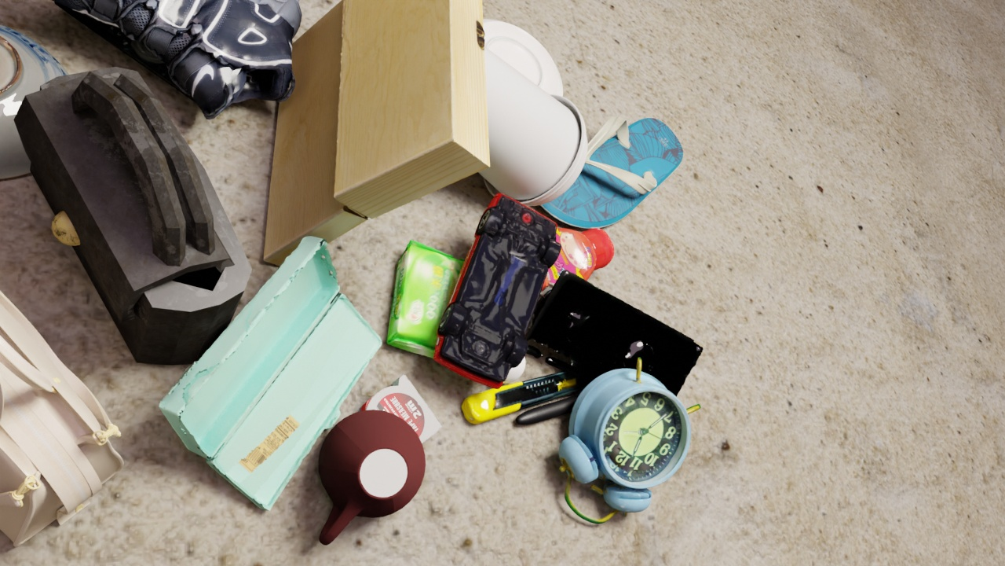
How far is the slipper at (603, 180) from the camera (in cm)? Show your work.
Edge pixels: (664, 122), (563, 223)
Physical span across the line of sight ~ 18.0 cm
Apparent span = sqrt((664 - 563)**2 + (223 - 122)**2) = 143 px
Focal length ~ 720 px
Distance = focal length * physical span / apparent span = 720 * 18.0 / 143 = 90.6 cm
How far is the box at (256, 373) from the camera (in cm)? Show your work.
Edge pixels: (334, 268), (184, 444)
Physical span across the line of sight ~ 18.8 cm
Apparent span = sqrt((334 - 184)**2 + (444 - 268)**2) = 231 px
Distance = focal length * physical span / apparent span = 720 * 18.8 / 231 = 58.6 cm
